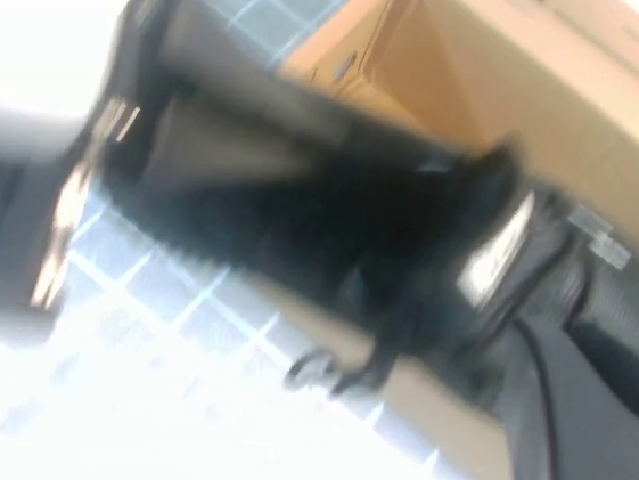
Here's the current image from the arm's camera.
1. What's the distance from my viewpoint to the spot at (x=521, y=25)?
46.8cm
2. For the spot at (x=193, y=29) and the spot at (x=553, y=140), whose distance to the camera is larger?
The spot at (x=553, y=140)
3. 30cm — is the spot at (x=465, y=47) closer than that to the camera? Reply YES or NO.
NO
4. What distance is the spot at (x=256, y=95) from the camera at?
18.6cm
5. How far into the scene is the spot at (x=57, y=376), counting from the camera?
44.3cm
6. Give me the range from the camera to the spot at (x=615, y=206).
48.4cm
